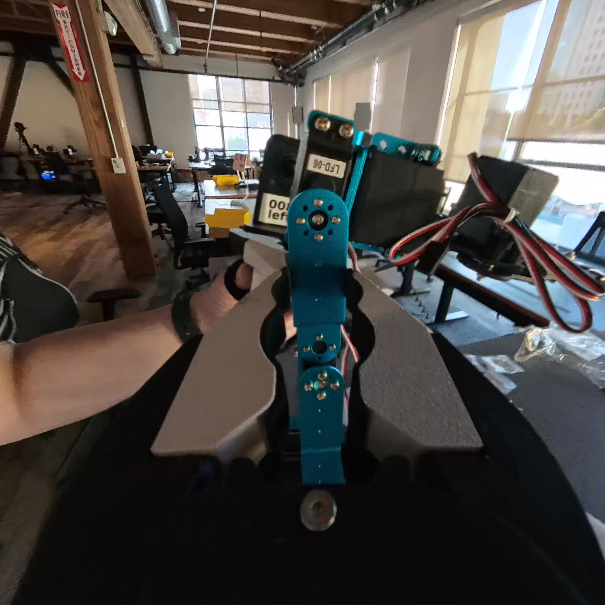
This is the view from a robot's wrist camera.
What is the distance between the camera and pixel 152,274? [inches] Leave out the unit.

131.1

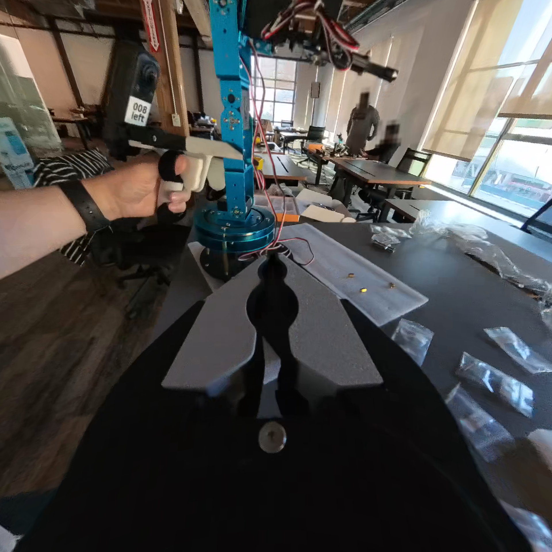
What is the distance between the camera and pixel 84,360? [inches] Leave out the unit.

53.5

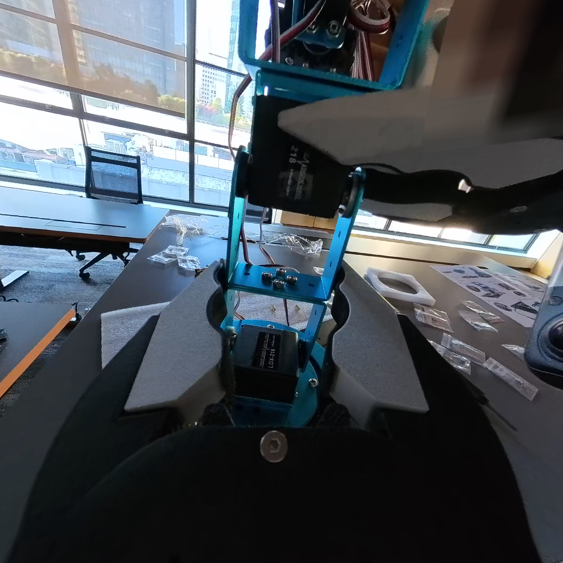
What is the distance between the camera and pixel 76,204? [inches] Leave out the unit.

67.4

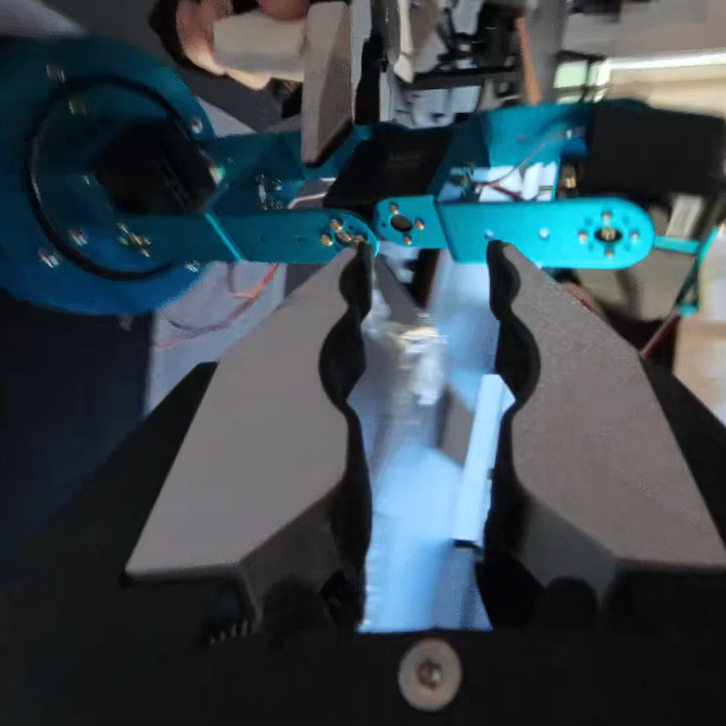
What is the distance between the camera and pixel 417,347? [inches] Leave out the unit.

29.2

